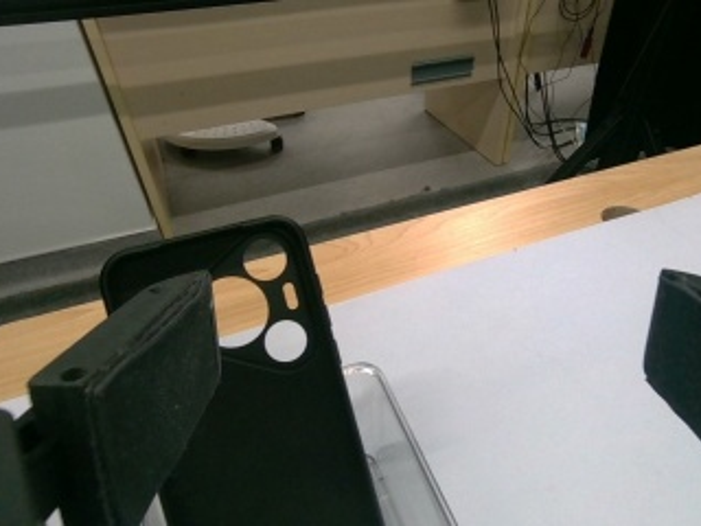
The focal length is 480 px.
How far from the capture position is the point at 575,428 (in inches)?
10.14

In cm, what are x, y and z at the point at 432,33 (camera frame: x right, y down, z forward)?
(23.7, -65.5, 134.1)

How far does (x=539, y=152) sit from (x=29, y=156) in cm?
162.0

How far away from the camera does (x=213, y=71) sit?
1.214 metres

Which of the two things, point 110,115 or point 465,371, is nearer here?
point 465,371

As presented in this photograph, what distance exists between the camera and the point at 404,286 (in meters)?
0.353

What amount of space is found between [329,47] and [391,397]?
125.2 centimetres

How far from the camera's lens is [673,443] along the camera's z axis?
0.247m

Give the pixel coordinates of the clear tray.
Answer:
(397, 437)

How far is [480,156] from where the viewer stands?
5.829ft

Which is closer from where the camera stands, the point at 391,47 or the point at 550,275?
the point at 550,275

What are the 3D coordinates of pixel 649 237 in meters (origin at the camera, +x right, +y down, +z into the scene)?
(0.251, -0.021, 0.382)

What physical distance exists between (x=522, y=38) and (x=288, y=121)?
1022 mm

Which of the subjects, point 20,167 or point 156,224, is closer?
point 20,167

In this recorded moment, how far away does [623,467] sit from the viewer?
0.783ft

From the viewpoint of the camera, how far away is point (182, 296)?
0.281 ft

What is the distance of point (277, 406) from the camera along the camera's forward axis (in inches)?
7.73

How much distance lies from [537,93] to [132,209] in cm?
134.4
